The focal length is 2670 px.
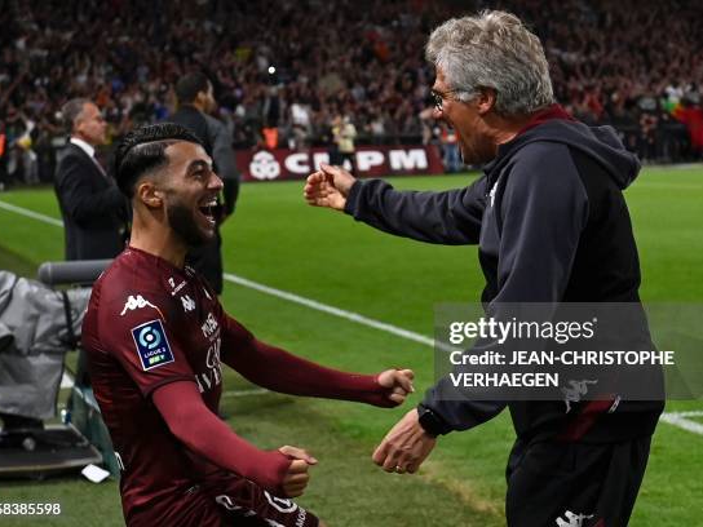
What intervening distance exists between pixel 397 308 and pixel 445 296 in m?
1.74

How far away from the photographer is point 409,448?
24.1 ft

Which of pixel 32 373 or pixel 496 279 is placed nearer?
pixel 496 279

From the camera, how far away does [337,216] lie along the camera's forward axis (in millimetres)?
50095

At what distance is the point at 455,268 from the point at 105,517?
20290mm

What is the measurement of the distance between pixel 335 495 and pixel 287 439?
2555mm

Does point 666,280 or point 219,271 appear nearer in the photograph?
point 219,271

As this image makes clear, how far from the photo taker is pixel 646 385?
775cm

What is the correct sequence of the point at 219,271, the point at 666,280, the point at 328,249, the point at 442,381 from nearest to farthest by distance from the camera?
the point at 442,381 < the point at 219,271 < the point at 666,280 < the point at 328,249

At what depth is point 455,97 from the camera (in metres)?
7.64

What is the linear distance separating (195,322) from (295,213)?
4386cm

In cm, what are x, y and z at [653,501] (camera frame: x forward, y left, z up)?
(1363, -154, -122)

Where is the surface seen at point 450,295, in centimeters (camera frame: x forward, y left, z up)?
(2878, -107, -34)

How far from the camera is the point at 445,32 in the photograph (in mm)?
7679

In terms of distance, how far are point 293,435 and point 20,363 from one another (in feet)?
8.19

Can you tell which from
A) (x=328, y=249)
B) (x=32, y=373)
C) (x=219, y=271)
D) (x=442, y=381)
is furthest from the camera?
(x=328, y=249)

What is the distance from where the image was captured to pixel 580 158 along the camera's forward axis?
24.1 feet

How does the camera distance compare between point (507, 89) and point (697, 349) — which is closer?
point (507, 89)

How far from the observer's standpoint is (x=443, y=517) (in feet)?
43.2

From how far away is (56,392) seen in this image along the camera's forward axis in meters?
15.1

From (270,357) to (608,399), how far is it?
1414mm

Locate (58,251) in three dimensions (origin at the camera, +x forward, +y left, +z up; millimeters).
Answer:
(38362, 4204, 176)

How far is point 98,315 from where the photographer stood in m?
7.56
